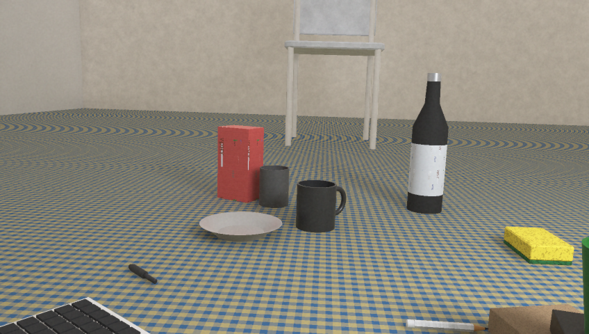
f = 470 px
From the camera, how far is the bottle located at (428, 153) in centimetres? 101.1
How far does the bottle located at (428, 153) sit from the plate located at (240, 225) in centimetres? 42.9
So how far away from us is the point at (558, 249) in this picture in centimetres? 74.3
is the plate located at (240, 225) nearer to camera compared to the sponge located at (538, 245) No
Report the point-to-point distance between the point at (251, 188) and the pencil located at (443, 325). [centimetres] 62.8
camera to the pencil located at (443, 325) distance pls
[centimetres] 52.9
